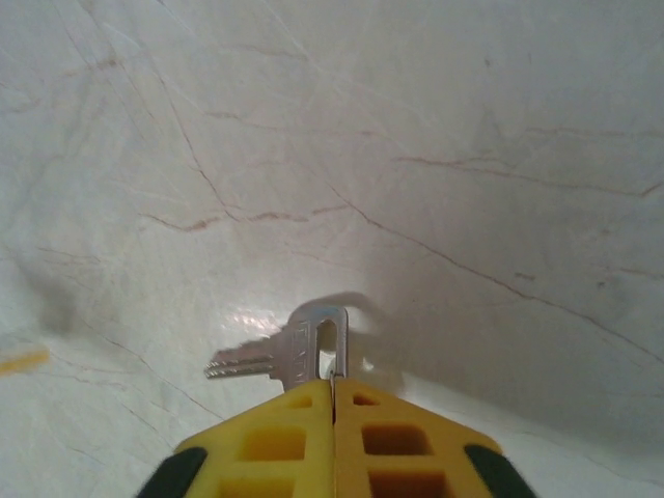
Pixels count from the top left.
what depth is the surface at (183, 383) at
13.5 cm
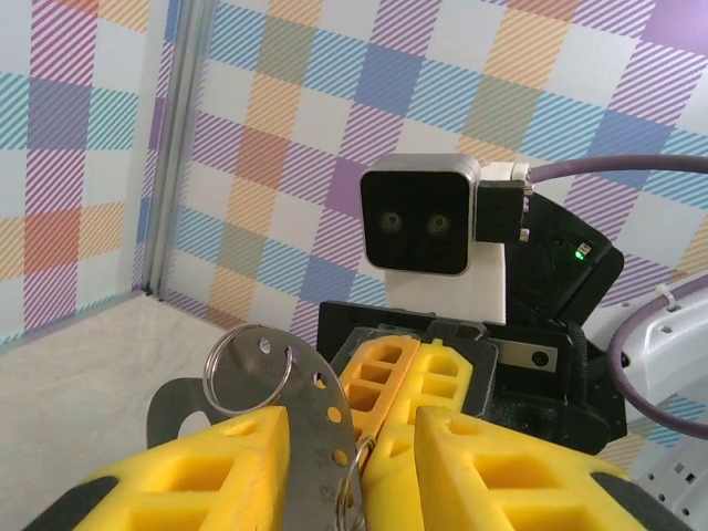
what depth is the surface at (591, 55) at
58.3 cm
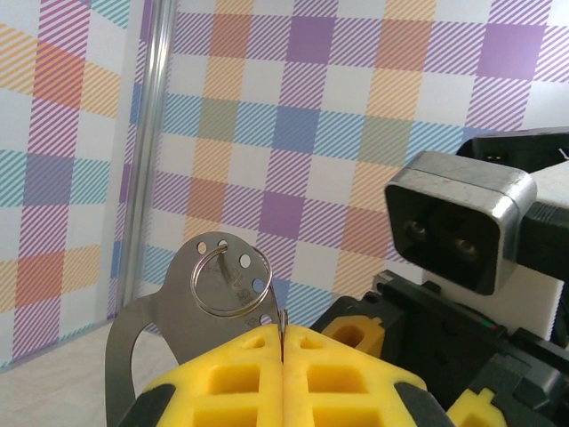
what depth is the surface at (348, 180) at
68.5 cm
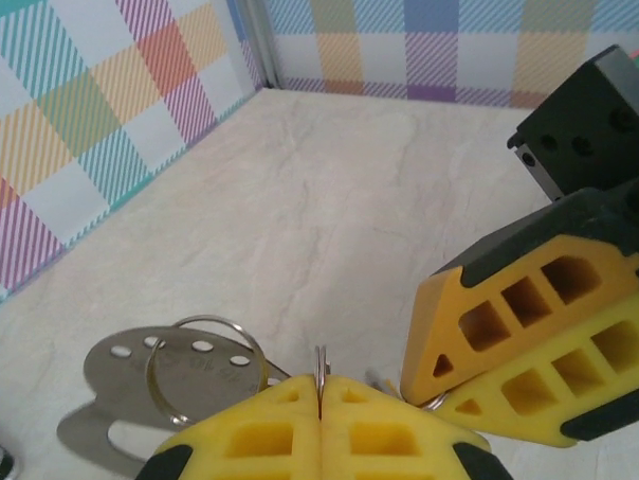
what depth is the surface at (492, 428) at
10.4 cm
